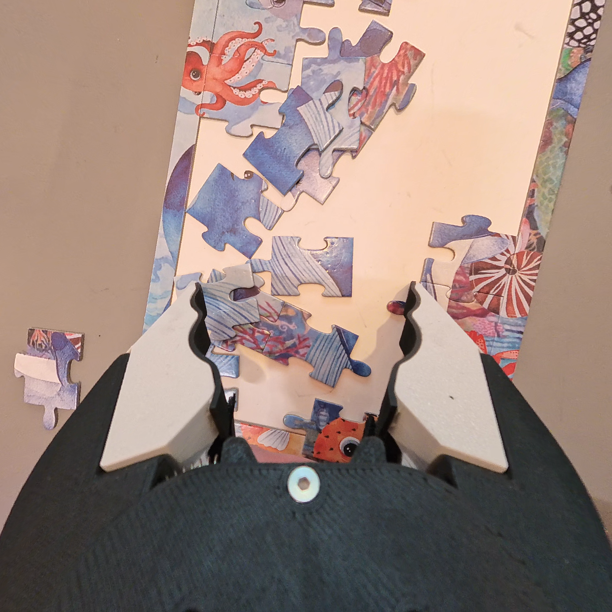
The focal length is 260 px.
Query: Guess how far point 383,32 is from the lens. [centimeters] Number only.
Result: 14.0
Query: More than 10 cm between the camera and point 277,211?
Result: yes
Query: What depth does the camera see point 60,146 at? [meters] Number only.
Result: 0.149
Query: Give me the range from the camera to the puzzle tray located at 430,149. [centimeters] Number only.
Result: 14.4
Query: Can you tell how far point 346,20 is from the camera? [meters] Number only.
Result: 0.141
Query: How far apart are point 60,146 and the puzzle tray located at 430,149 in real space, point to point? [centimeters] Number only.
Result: 21.2
